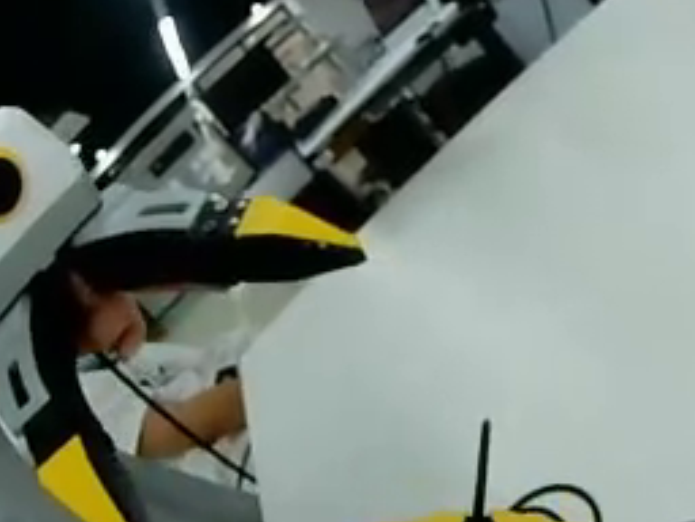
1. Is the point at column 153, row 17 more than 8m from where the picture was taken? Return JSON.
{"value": false}
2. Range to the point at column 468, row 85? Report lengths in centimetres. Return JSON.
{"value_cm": 233.5}
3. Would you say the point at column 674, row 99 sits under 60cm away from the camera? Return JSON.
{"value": true}
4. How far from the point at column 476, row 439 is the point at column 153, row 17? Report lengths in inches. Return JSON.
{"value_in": 170.7}
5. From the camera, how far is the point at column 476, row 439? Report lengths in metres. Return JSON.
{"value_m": 0.227}
